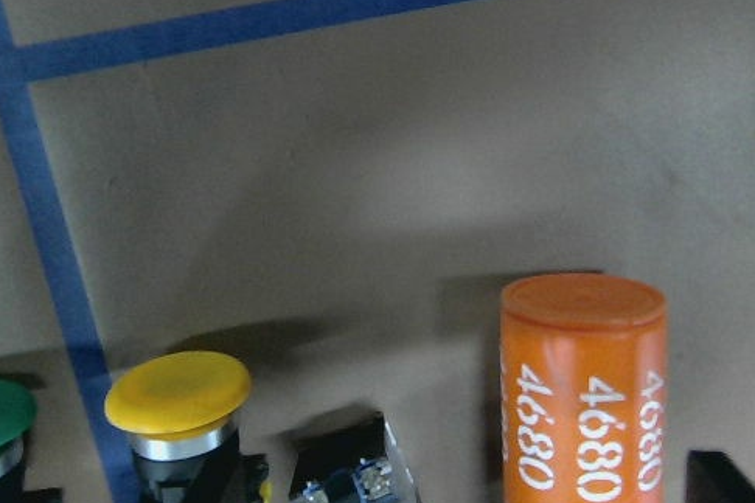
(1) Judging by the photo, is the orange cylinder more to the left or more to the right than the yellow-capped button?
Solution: right
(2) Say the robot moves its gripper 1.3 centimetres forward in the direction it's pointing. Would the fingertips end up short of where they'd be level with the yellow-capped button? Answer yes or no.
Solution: yes
